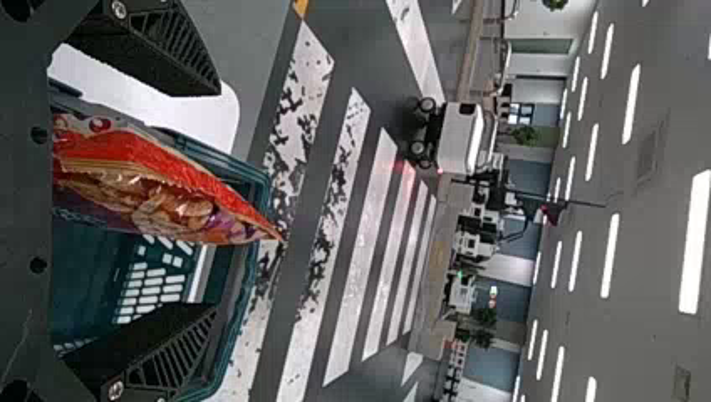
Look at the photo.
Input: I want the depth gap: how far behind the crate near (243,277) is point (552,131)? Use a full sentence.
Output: From the viewpoint, point (552,131) is farther than the crate near (243,277) by approximately 1317 cm.
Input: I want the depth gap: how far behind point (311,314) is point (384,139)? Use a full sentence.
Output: From the viewpoint, point (384,139) is farther than point (311,314) by approximately 79 cm.
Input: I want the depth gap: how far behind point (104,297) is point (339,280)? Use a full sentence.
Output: From the viewpoint, point (339,280) is farther than point (104,297) by approximately 254 cm.
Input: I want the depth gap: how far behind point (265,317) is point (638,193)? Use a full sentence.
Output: From the viewpoint, point (638,193) is farther than point (265,317) by approximately 267 cm.
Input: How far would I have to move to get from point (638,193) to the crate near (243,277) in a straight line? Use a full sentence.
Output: The distance from point (638,193) to the crate near (243,277) is 576 cm.
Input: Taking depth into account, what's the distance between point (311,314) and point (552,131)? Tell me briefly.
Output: Straight-line distance, point (311,314) to point (552,131): 1378 cm.
